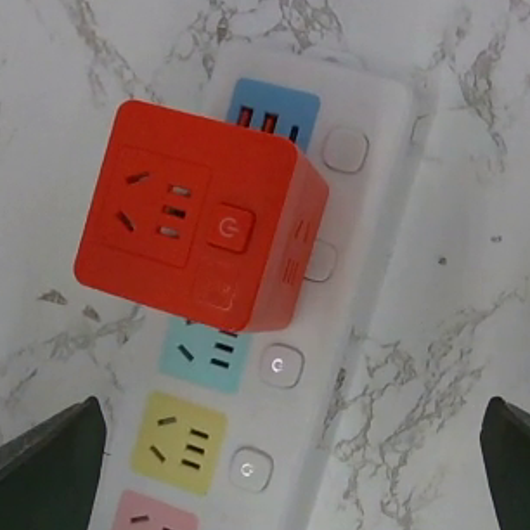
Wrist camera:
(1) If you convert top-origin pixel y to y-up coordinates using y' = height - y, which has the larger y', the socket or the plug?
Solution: The plug
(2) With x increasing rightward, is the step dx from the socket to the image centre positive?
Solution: Yes
